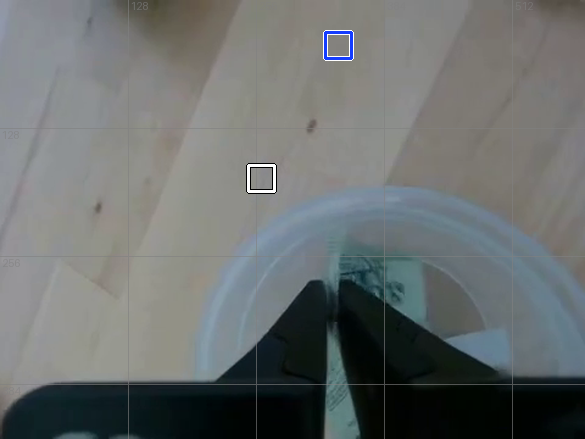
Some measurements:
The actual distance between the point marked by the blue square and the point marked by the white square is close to 6 cm.
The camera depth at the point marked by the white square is 17 cm.
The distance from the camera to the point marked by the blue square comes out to 16 cm.
